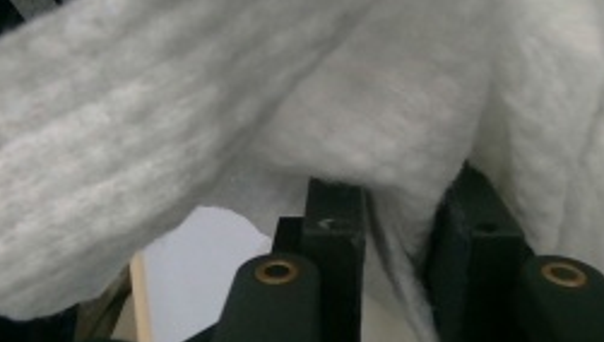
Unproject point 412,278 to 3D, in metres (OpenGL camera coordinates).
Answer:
(0.020, -0.019, -0.093)

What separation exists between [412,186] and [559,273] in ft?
0.09

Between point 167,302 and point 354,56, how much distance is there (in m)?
0.19

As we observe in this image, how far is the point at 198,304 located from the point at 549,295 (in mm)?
196

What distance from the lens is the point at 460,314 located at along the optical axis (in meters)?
0.07

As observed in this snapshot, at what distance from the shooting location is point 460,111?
80mm

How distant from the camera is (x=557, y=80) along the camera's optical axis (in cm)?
8.2

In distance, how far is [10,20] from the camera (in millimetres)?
531

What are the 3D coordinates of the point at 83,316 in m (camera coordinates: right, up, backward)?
(-0.142, -0.095, -0.356)

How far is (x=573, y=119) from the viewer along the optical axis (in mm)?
83

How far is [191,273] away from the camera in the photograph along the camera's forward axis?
241 mm

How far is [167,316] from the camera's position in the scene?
0.24 m

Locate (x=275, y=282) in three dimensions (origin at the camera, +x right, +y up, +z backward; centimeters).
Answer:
(-0.3, -1.4, -6.9)

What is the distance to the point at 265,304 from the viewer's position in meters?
0.06

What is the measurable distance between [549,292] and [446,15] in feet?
0.14

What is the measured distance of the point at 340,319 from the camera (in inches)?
2.95
